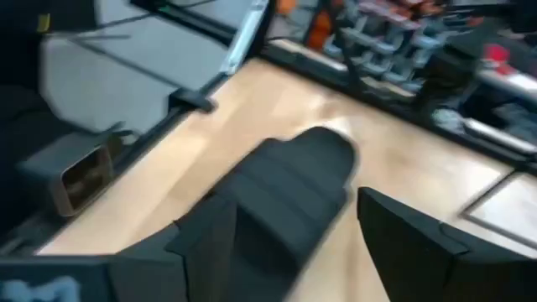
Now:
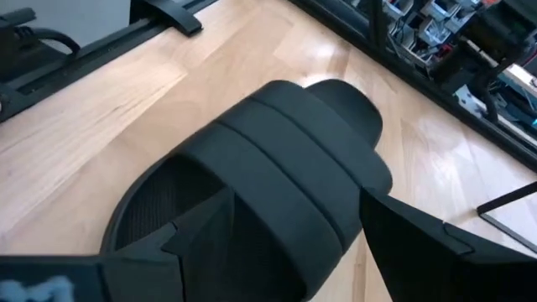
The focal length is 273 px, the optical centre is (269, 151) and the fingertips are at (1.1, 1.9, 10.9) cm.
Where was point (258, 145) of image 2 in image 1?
[258, 179]
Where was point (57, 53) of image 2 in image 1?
[127, 143]
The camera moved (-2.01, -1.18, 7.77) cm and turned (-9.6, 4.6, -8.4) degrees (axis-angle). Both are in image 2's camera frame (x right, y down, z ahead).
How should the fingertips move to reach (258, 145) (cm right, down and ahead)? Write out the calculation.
In image 1: (258, 179)
Lens distortion: small
Without the rotation = (258, 179) rotated by (9.6, -4.6, 8.4) degrees = (235, 130)
Parallax in x = 235 - 258 = -23 px
Pixels from centre = 235 - 269 = -34 px
Depth = (focal length × move right - pixels from centre × move ahead) / parallax = (273 × (-2.01) - (-34) × 7.77) / (-23) = (-548.73 - (-264.18)) / (-23) = -284.55 / (-23) = 12.4 cm
Right of the camera = (x - centre x) × depth / focal length = (258 - 269) × 12.4 / 273 = -0.5 cm
Down from the camera = (y - centre y) × depth / focal length = (145 - 151) × 12.4 / 273 = -0.3 cm
Offset = (right, down, depth) - fingertips = (-0.5, -0.3, 12.4) - (1.1, 1.9, 10.9) = (-1.6, -2.2, 1.5) cm
Is that point where the fingertips would close? no
